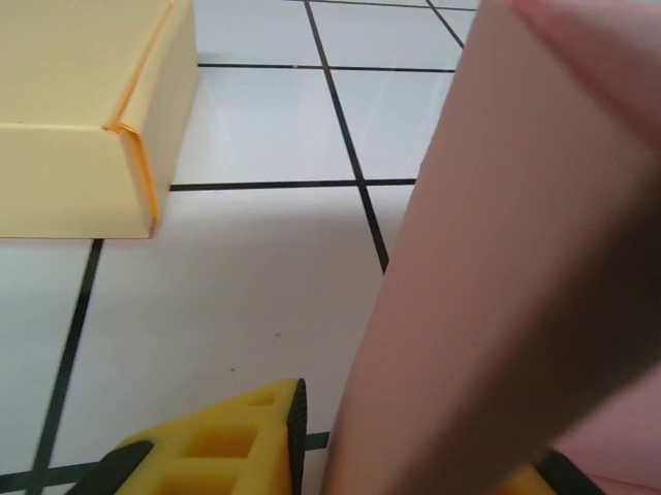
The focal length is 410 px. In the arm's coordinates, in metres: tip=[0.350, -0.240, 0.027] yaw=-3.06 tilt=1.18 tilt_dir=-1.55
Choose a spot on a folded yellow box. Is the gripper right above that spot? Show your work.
Folded yellow box: pixel (62, 124)
Going straight down, the gripper lands at: (324, 428)
Offset right in the picture ≈ -0.079 m
Offset up in the picture ≈ 0.065 m
Picture right, in the arm's axes = (cos(yaw), sin(yaw)) = (cos(-3.06), sin(-3.06)) = (-0.997, -0.082)
Picture up, in the arm's axes = (-sin(yaw), cos(yaw)) = (0.082, -0.997)
Move = offset right × picture right + offset up × picture up = -0.079 × (-0.997, -0.082) + 0.065 × (0.082, -0.997) = (0.084, -0.058) m
Goal = tip + move = (0.350, -0.240) + (0.084, -0.058) = (0.434, -0.298) m
Length of the move = √(0.084² + (-0.058)²) = 0.102 m
Lined up (within 0.02 m)? 0.102 ≥ 0.02, so no
